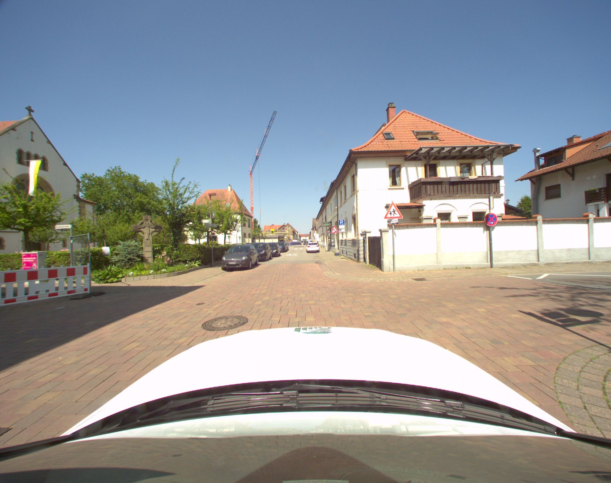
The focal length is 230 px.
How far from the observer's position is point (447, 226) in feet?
33.3

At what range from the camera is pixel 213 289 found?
26.2ft

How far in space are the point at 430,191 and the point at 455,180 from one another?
1.43 m

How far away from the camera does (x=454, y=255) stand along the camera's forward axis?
10.1m

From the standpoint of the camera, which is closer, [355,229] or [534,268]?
[534,268]

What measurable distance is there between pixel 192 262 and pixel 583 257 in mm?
19527

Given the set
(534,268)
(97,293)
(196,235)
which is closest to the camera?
(97,293)

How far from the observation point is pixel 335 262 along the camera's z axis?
52.9 ft

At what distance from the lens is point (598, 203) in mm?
17090

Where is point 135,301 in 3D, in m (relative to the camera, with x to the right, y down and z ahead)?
(-4.97, 1.73, 6.54)

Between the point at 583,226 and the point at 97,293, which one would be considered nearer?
the point at 97,293

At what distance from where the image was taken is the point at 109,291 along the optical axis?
8312 mm

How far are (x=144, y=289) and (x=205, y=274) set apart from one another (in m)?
3.57

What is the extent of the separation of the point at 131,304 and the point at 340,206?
17712 mm

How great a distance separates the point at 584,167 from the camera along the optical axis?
61.6 ft

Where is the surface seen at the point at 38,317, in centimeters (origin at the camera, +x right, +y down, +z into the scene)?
(-627, 175, 527)

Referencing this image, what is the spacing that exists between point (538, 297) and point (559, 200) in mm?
23883

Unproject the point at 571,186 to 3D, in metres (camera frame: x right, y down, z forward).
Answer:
(22.69, -4.59, 19.78)

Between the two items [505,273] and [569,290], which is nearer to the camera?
[569,290]

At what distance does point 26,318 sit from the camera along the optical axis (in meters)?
5.17

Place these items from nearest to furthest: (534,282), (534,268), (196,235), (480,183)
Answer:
(534,282), (534,268), (480,183), (196,235)

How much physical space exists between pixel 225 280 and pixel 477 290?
8997 millimetres

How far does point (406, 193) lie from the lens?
14.3 meters
